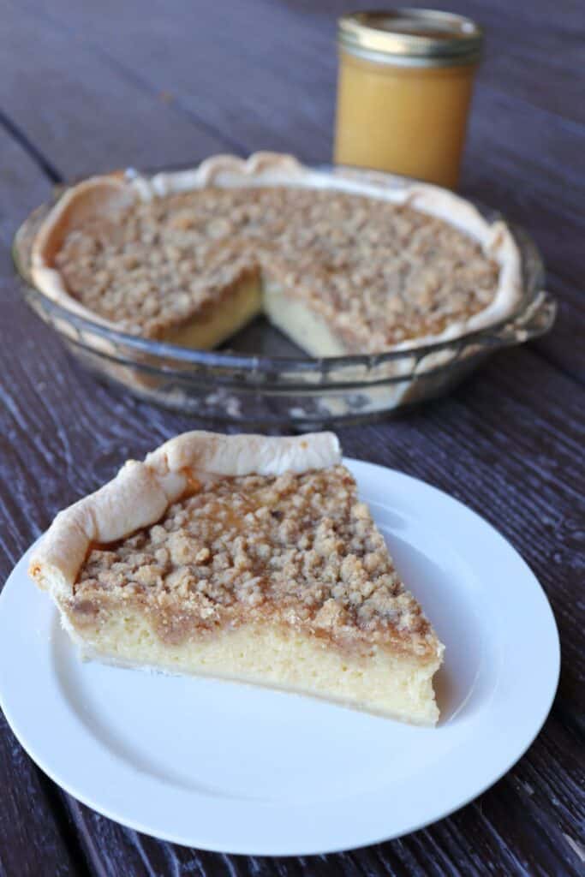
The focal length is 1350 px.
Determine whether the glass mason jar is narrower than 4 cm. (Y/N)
N
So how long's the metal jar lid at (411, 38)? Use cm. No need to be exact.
8
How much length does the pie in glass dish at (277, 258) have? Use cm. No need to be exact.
25
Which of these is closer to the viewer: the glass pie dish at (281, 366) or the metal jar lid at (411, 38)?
glass pie dish
